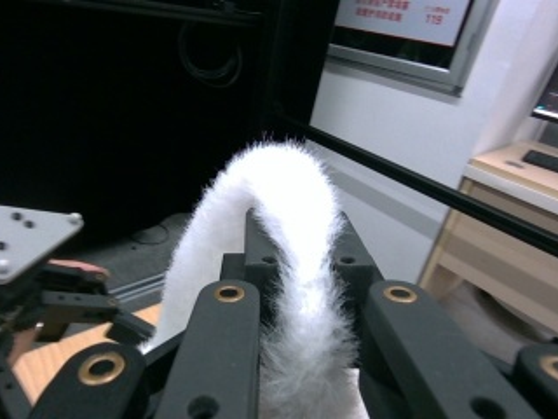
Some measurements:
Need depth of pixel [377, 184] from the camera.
1.52 metres.
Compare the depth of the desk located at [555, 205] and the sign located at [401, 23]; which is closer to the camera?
The desk.
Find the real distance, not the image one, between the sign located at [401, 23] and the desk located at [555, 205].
0.74 metres.
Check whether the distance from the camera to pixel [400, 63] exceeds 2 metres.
No.
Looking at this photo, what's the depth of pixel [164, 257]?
1.76 metres.
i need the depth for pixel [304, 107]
1.33 metres.
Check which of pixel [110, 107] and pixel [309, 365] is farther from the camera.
Pixel [110, 107].
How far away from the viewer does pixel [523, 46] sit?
1.10 metres.
